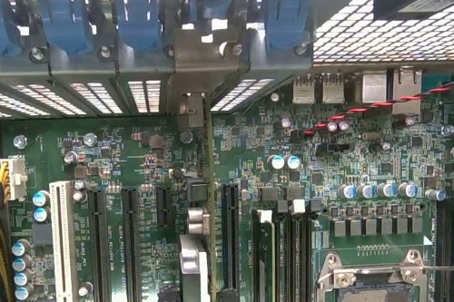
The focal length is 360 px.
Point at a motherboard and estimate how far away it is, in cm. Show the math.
Pixel: (325, 214)
Edges: (11, 235), (444, 235)
Span in pixels = 444 - 11 = 433 px
Actual span ≈ 28.0 cm
Depth = focal length * actual span / span in pixels = 360 * 28.0 / 433 = 23.3 cm
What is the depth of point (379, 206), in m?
0.232
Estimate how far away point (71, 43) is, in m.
0.101
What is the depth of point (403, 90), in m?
0.199
